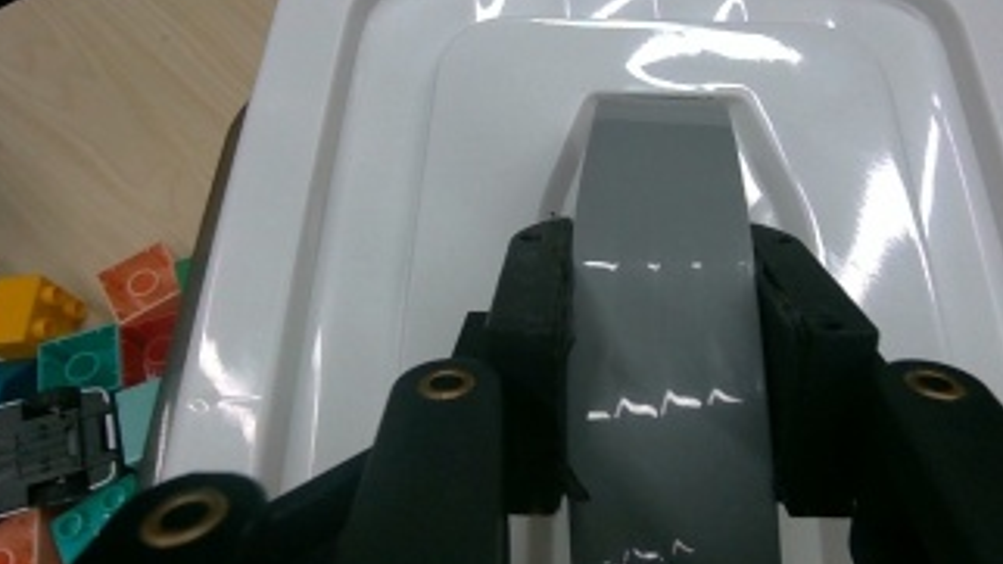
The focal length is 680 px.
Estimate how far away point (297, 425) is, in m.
0.111
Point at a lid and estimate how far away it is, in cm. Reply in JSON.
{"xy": [400, 91], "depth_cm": 15.7}
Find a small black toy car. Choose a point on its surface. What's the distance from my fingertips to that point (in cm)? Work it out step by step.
Where the fingertips would meet: at (644, 269), depth ≈ 11.2 cm
Small black toy car: at (17, 444), depth ≈ 25.6 cm
Forward = object depth - fingertip depth = 25.6 - 11.2 = 14.4 cm
Right of the fingertips ≈ -22.7 cm
Down from the fingertips ≈ 7.5 cm
Straight-line distance = sqrt(forward^2 + right^2 + down^2) = sqrt(14.4^2 + (-22.7)^2 + 7.5^2) = 27.9 cm
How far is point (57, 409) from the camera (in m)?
0.264
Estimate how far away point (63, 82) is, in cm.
38.7
